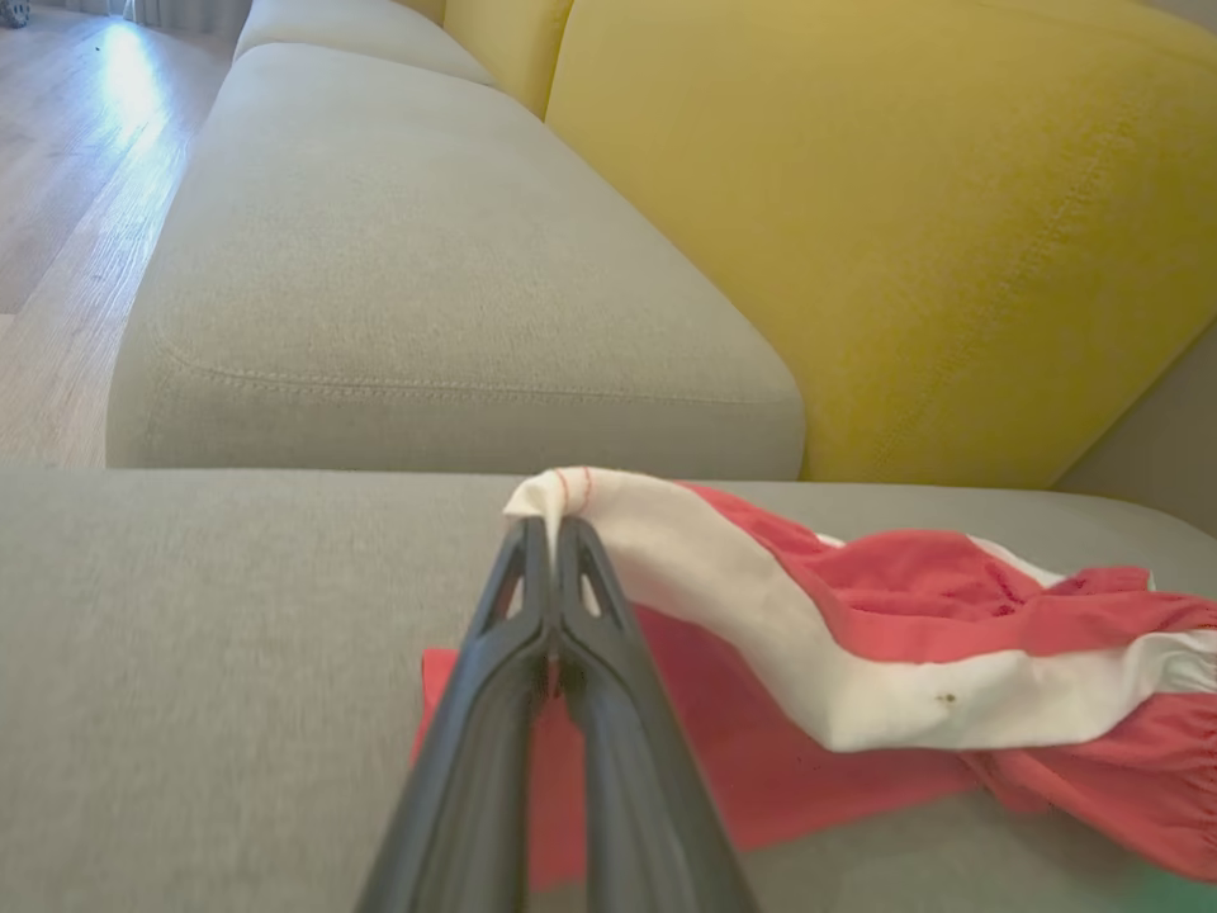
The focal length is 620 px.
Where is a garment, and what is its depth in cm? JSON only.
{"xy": [900, 670], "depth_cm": 18.5}
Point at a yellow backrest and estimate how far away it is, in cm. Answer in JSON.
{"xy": [969, 181], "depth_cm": 47.6}
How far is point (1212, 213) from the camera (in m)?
0.444
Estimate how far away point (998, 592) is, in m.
0.229
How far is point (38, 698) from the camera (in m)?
0.170
